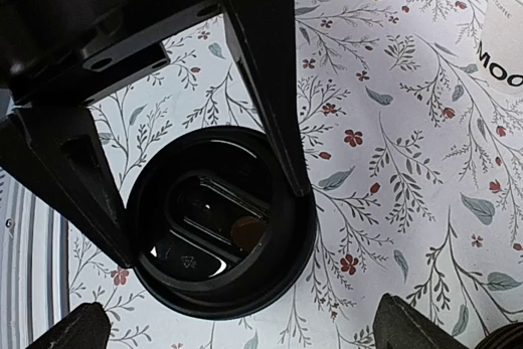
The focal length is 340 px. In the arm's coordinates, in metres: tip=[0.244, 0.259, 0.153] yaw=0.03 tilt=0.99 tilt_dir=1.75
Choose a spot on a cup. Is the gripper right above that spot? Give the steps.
Cup: pixel (516, 48)
Going straight down, the gripper lands at: (287, 325)
Error right in the picture ≈ 0.218 m
Error up in the picture ≈ 0.169 m
Picture right, in the arm's axes = (cos(yaw), sin(yaw)) = (cos(0.03), sin(0.03)) = (1.000, 0.030)
Picture up, in the arm's axes = (-sin(yaw), cos(yaw)) = (-0.030, 1.000)
Move = error right * picture right + error up * picture up = 0.218 * (1.000, 0.030) + 0.169 * (-0.030, 1.000) = (0.213, 0.176) m
Target = tip + move = (0.244, 0.259) + (0.213, 0.176) = (0.457, 0.435) m
Length of the move = sqrt(0.213^2 + 0.176^2) = 0.276 m
Lined up (within 0.02 m)? 0.276 >= 0.02, so no
